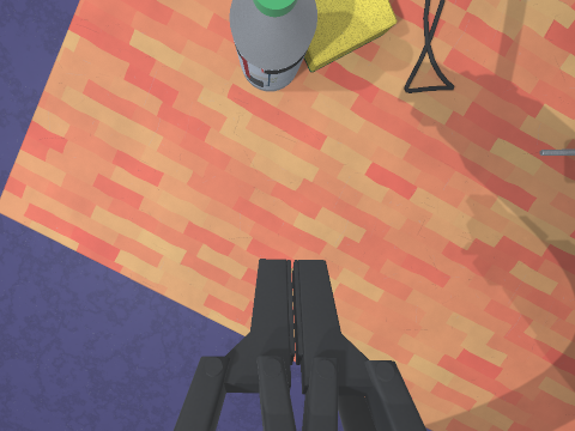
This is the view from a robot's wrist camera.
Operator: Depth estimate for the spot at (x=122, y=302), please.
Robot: Roughly 137.5cm
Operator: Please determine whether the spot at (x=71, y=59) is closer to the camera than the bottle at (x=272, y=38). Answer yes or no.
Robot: No
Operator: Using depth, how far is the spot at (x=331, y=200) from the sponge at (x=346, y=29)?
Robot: Roughly 18.6cm
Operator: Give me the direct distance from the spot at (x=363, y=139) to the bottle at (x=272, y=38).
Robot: Roughly 21.1cm
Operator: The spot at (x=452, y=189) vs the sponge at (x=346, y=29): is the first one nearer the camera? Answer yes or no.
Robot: No
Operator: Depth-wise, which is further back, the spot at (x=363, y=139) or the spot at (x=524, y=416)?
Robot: The spot at (x=524, y=416)
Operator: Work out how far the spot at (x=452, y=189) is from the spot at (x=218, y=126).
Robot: Roughly 29.0cm
